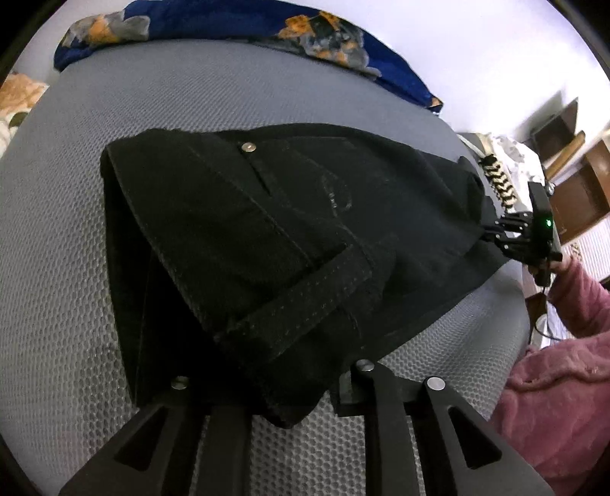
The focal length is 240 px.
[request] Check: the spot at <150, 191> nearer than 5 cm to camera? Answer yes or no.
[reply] no
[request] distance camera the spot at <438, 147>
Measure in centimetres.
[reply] I'd estimate 43.7 cm.
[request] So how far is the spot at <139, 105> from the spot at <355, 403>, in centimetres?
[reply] Around 28.4 cm.
